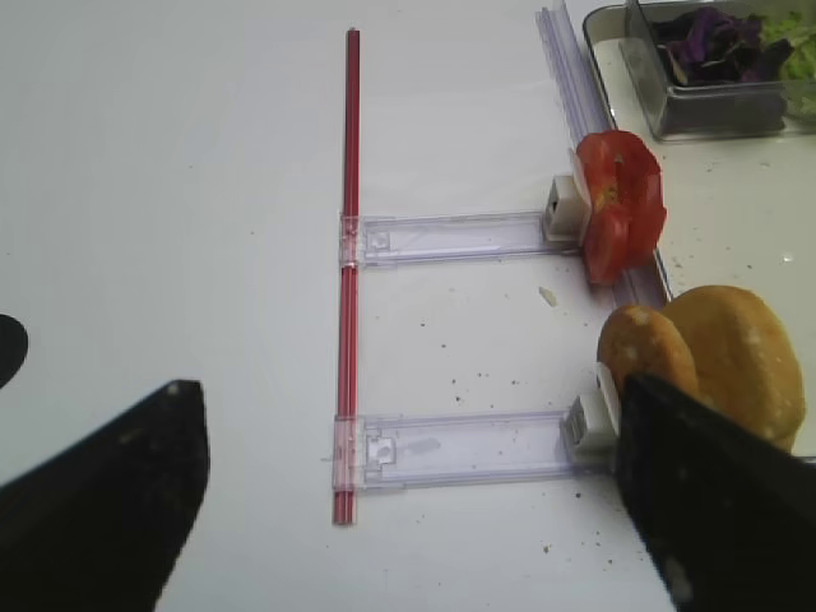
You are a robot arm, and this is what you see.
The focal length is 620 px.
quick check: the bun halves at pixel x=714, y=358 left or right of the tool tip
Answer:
right
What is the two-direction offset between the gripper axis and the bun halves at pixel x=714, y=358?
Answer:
right: 5.0 inches, then down: 2.2 inches
